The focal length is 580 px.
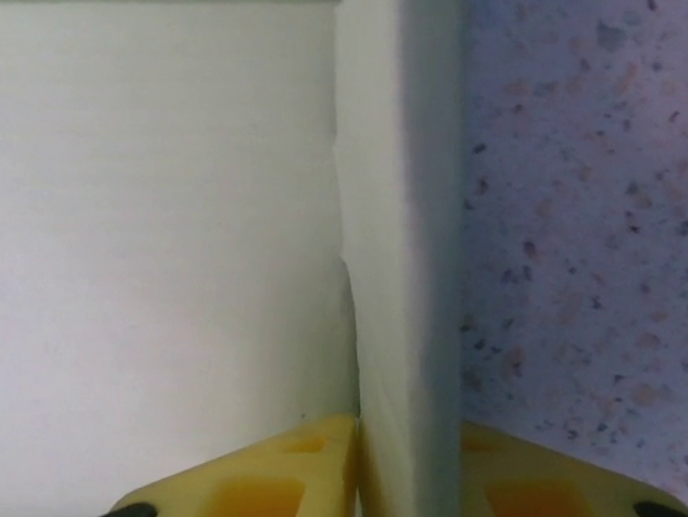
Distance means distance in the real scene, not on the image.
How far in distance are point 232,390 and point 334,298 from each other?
23 mm

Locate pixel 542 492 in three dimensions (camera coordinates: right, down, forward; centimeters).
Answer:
(2.5, 2.9, 7.1)

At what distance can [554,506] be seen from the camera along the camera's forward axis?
0.233 feet

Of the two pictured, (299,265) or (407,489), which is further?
(299,265)

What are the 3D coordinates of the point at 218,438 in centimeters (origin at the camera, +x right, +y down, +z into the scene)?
(-2.1, 3.0, 10.0)

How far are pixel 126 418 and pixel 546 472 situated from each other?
67 mm

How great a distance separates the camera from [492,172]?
0.275 ft

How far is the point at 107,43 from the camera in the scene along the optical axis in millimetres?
80

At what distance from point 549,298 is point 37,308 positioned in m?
0.08

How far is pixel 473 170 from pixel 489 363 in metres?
0.03

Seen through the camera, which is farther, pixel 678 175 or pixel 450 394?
pixel 678 175

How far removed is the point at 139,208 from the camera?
8.7 cm

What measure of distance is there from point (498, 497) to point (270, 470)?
2.8 cm

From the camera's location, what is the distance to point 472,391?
0.313ft

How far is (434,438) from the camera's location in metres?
0.06

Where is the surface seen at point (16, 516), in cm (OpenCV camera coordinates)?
(-5.8, 4.6, 10.7)

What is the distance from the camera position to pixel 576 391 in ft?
0.31

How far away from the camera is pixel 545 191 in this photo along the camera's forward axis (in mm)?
85

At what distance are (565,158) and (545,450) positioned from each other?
0.136ft

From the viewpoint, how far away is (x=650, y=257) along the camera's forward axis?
87 mm
